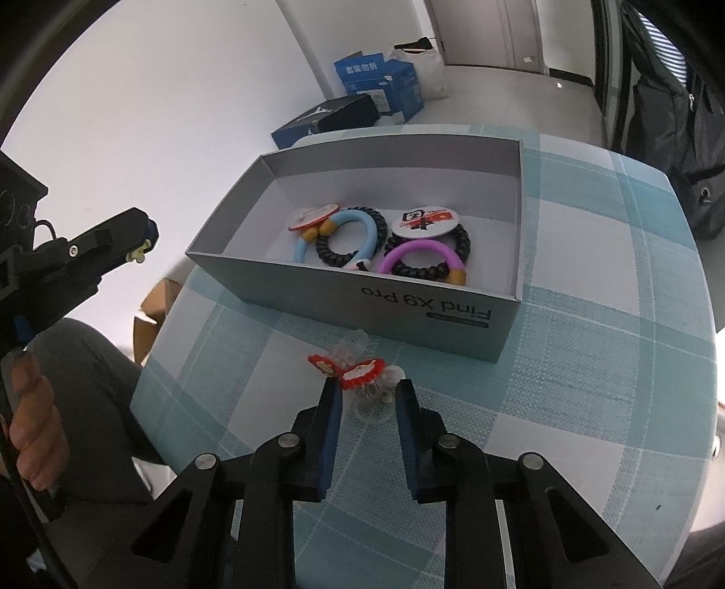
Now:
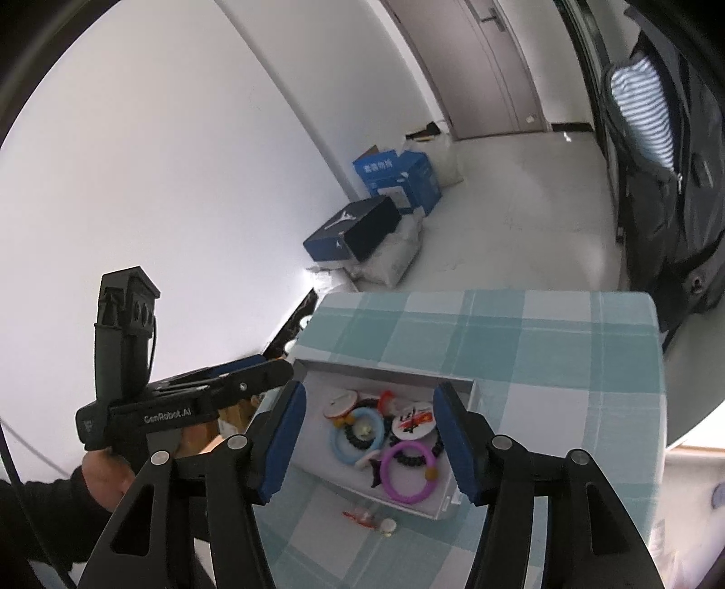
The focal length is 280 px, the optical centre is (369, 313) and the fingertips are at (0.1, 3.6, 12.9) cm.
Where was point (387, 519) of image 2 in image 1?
[388, 367]
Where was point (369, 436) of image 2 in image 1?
[352, 249]
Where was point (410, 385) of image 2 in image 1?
[422, 168]
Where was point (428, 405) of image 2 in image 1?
[442, 208]
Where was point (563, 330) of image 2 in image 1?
[588, 168]
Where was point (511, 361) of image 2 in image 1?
[537, 181]
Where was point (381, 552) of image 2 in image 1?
[378, 428]
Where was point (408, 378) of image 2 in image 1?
[421, 154]
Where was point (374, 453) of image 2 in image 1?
[362, 261]
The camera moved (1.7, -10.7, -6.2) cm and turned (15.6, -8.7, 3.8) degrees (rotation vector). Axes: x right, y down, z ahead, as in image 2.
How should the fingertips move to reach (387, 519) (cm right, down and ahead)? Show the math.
In image 1: (388, 367)
Lens distortion: too large to triangulate
Estimated depth ≈ 17.9 cm
Right of the camera ≈ 1.4 cm
Down from the camera ≈ 16.5 cm
From the fingertips = (right, down, depth) - fingertips = (1.4, 16.5, 17.9) - (0.1, 3.6, 12.9) = (1.3, 12.9, 5.0) cm
Between the fingers? no
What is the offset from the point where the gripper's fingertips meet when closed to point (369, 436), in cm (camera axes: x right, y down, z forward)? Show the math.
In image 1: (352, 249)
Lens distortion: too large to triangulate
Estimated depth ≈ 24.4 cm
Right of the camera ≈ 0.0 cm
Down from the camera ≈ 11.5 cm
From the fingertips = (right, down, depth) - fingertips = (0.0, 11.5, 24.4) - (0.1, 3.6, 12.9) = (-0.1, 7.9, 11.5) cm
Between the fingers? no
